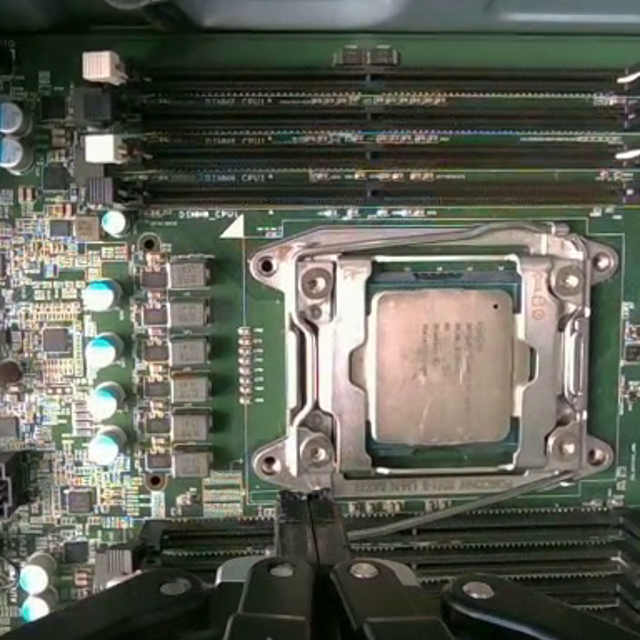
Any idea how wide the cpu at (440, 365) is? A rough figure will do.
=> 4 centimetres
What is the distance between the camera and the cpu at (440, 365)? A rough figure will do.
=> 18 centimetres
